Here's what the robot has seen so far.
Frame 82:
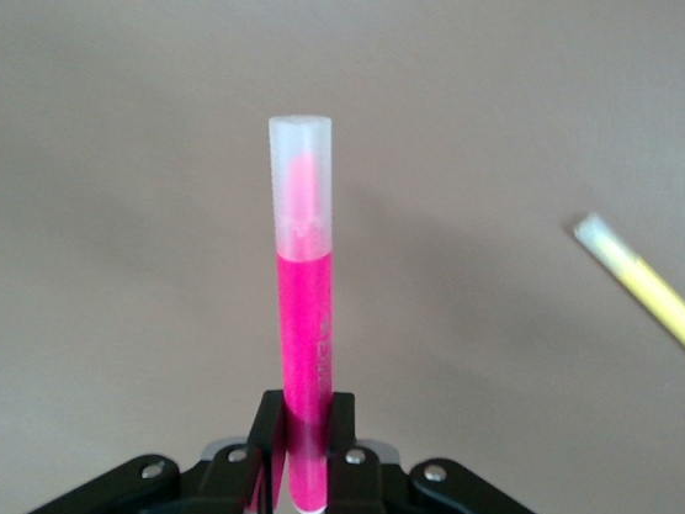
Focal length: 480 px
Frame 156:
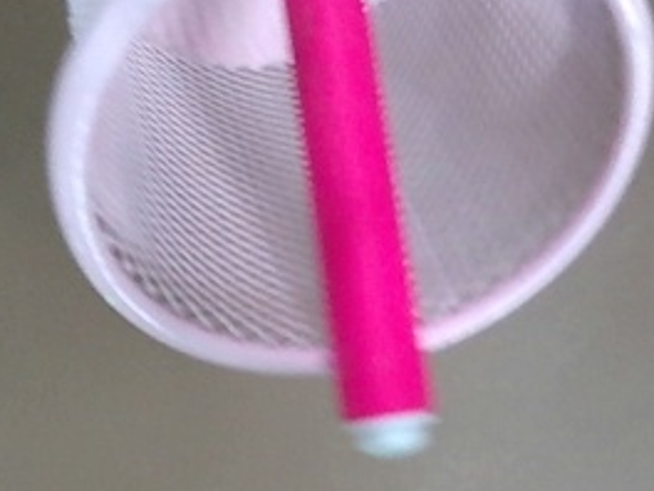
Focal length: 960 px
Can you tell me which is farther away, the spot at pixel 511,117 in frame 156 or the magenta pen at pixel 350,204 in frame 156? The spot at pixel 511,117 in frame 156
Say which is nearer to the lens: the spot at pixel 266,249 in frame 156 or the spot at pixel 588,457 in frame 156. The spot at pixel 266,249 in frame 156
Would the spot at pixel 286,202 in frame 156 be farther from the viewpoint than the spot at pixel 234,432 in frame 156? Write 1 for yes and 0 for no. 0
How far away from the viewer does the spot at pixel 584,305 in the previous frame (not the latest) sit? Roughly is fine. Approximately 29 centimetres
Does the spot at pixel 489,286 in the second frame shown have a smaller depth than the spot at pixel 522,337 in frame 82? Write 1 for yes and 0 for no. 1
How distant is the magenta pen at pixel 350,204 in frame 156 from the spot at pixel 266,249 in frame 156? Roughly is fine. Approximately 4 centimetres
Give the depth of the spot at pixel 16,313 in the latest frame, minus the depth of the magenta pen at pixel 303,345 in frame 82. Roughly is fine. 14 centimetres
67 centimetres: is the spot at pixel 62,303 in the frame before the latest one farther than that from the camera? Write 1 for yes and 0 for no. 0
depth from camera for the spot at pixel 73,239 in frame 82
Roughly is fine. Approximately 29 centimetres
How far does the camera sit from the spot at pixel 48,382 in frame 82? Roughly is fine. Approximately 33 centimetres
